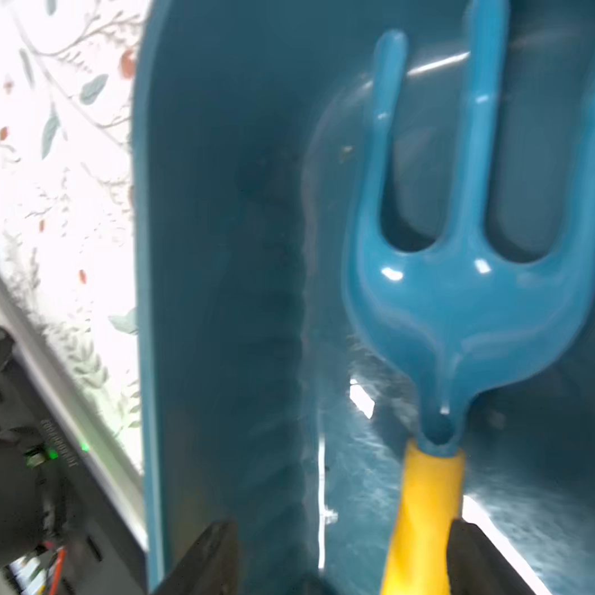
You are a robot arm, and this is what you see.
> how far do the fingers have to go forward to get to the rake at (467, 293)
4.2 cm
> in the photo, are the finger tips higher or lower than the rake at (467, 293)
Lower
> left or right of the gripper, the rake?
Right
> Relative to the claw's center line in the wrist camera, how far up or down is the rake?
4.7 cm up
